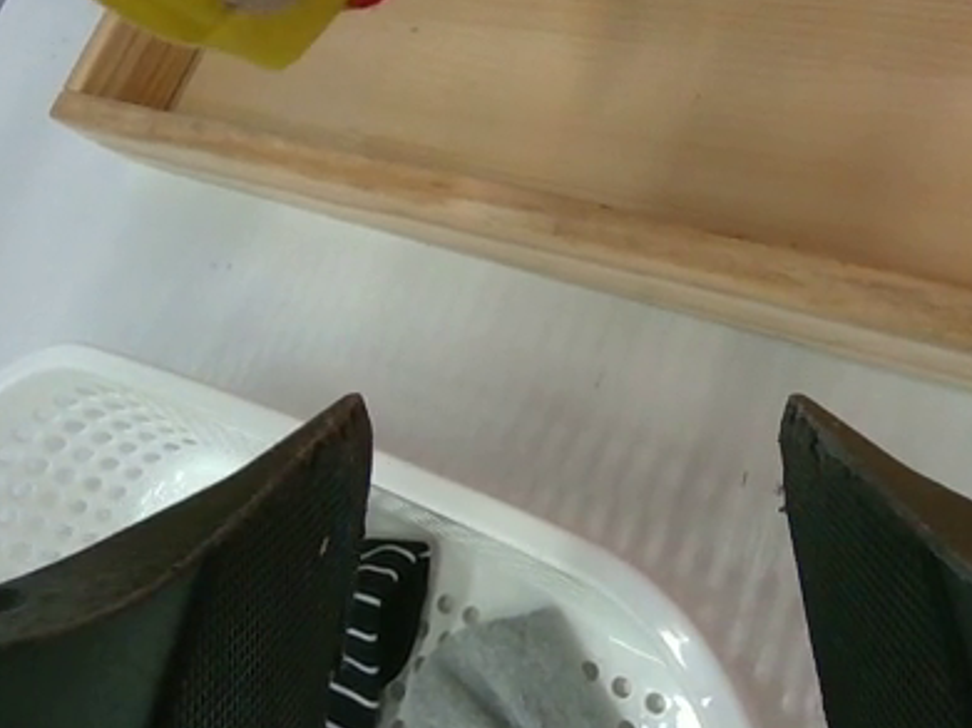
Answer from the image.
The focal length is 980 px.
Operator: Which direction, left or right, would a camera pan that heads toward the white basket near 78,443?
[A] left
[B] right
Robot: [A]
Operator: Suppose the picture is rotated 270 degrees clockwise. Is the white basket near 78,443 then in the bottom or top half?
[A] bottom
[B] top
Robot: [A]
